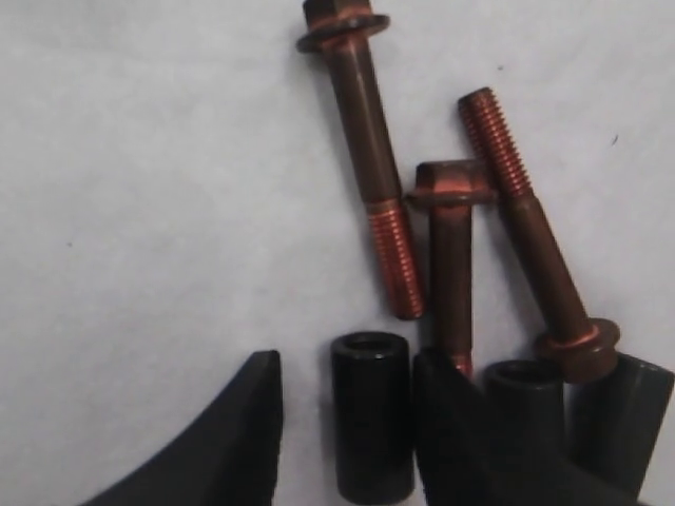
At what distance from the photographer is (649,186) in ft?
0.459

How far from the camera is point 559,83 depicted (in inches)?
5.16

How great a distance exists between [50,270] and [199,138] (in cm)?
4.1

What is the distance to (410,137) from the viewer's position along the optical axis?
0.124m

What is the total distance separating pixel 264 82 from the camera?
0.114m

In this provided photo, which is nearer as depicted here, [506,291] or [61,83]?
[61,83]

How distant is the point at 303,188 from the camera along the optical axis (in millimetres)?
119

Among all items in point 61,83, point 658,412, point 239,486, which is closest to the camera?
point 239,486

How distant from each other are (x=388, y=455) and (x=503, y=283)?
5.1 cm

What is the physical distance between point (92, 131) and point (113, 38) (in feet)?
0.064

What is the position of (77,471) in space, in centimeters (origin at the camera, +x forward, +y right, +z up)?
(11.3, -5.8, -5.2)

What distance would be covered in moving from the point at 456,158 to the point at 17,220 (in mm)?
97

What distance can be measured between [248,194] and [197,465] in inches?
2.30

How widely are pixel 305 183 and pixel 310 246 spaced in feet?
0.047

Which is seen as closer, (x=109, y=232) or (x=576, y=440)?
(x=109, y=232)

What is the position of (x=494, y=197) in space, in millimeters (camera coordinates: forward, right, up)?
(114, 33, 7)

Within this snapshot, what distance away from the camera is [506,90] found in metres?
0.128

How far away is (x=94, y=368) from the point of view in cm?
11.2

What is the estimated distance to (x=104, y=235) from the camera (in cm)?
11.0

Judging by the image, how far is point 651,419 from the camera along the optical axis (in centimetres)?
12.6

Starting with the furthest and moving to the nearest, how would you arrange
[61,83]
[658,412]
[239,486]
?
[658,412], [61,83], [239,486]

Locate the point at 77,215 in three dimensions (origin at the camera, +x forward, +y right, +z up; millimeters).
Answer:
(108, -55, 3)
